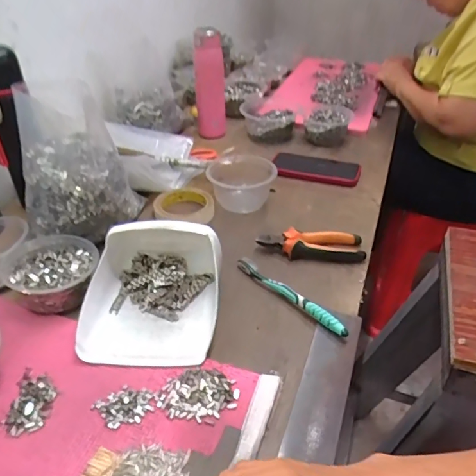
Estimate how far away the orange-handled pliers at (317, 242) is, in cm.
64.0
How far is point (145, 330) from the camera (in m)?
0.482
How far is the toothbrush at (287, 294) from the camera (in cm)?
55.9
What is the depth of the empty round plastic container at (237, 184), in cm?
77.0
